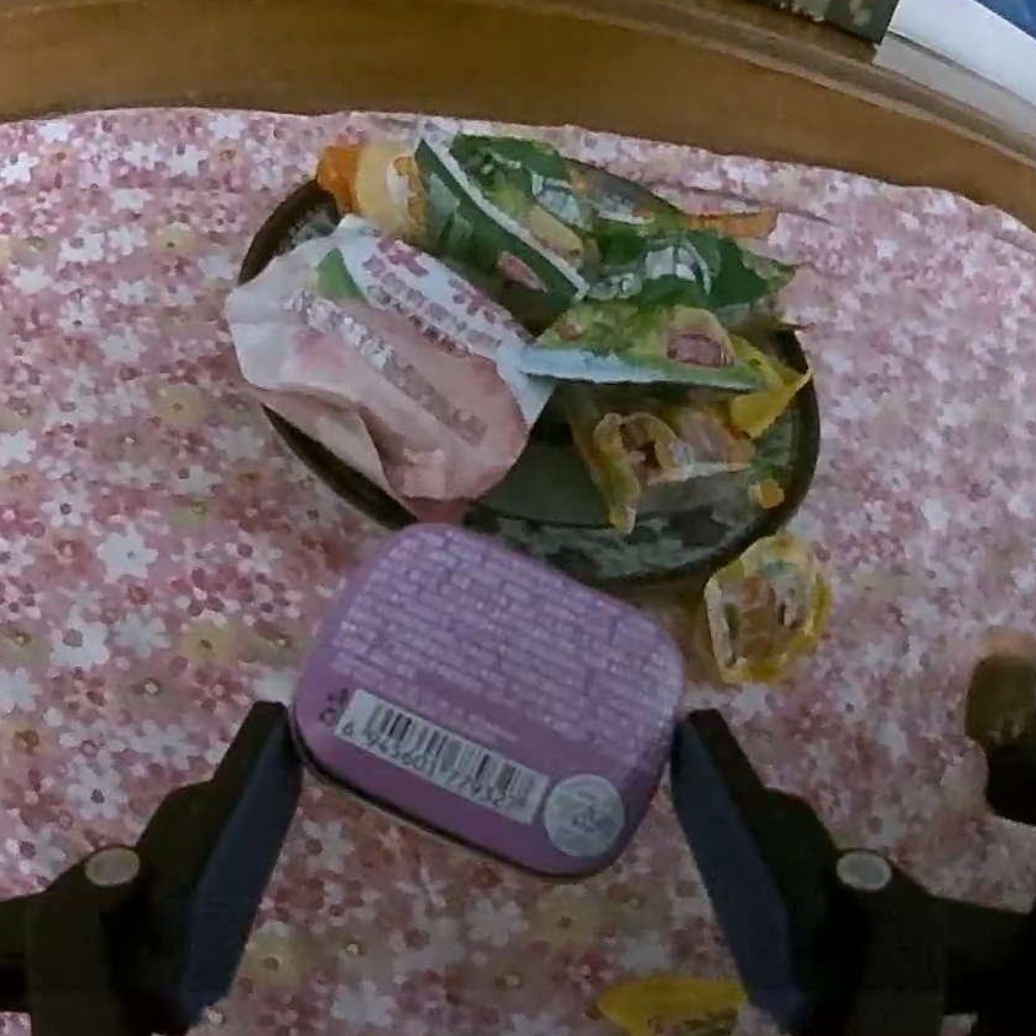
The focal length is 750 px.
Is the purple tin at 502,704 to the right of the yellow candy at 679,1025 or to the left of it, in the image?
left

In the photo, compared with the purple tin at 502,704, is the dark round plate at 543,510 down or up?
up

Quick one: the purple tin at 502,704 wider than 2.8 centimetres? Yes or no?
Yes.

